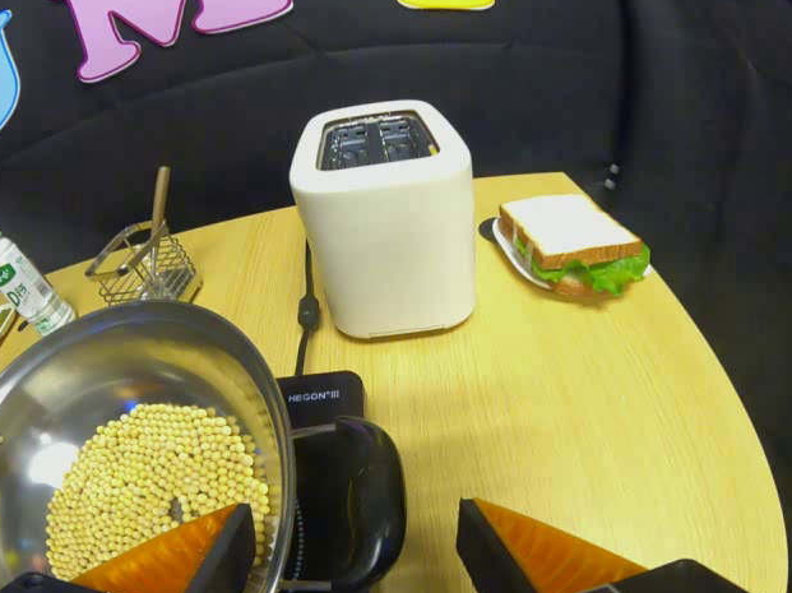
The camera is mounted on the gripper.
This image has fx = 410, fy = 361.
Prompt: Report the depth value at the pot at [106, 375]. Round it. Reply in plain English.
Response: In camera coordinates, the pot at [106, 375] has a depth of 26 cm.

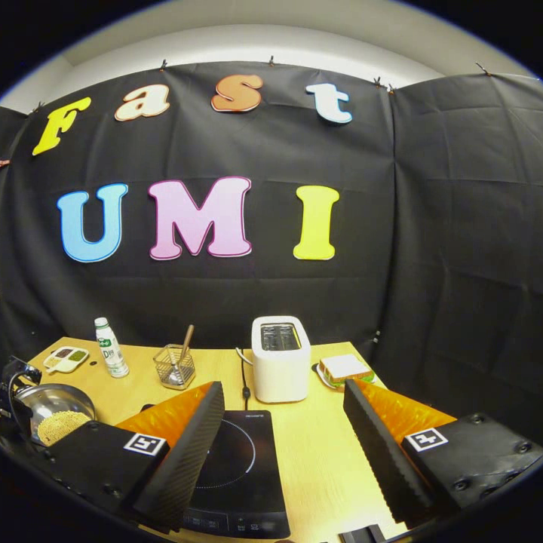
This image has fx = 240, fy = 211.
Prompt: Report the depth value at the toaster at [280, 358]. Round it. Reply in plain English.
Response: In camera coordinates, the toaster at [280, 358] has a depth of 47 cm.

